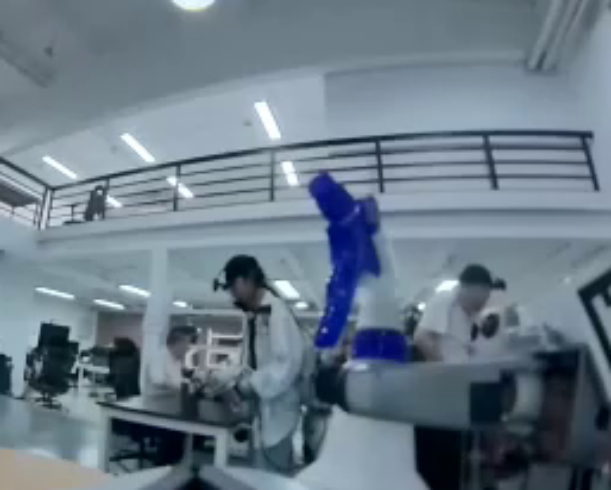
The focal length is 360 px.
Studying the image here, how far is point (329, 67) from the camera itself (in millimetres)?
4020

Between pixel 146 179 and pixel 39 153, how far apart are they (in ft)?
7.125

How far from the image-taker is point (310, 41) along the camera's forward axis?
4042 mm

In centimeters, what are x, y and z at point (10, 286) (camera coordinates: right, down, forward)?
(-404.7, 50.0, 383.6)

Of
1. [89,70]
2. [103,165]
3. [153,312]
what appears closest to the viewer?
[153,312]

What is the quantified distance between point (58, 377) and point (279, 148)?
427.1 centimetres

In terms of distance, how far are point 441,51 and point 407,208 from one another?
6.303 ft

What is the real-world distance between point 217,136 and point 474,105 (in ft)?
10.702

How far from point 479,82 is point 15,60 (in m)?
5.826

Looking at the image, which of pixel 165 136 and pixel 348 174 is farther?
pixel 165 136

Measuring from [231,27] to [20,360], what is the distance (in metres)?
5.387

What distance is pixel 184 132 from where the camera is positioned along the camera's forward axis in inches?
193.61

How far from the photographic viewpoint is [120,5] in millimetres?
3619

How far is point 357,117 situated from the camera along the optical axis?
4.081 m

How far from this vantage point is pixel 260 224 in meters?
3.647

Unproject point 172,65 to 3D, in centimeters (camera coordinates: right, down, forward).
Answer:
(-152.2, -232.1, 414.0)

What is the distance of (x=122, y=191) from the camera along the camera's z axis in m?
4.384

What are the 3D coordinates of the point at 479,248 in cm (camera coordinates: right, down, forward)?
(165.4, 0.9, 353.8)

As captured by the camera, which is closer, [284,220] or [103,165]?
[284,220]

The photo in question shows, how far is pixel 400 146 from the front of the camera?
12.847 ft

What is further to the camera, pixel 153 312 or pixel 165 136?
pixel 165 136

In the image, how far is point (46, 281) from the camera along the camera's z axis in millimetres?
4323

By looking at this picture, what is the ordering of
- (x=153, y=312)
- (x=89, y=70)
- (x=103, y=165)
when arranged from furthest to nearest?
(x=103, y=165), (x=89, y=70), (x=153, y=312)
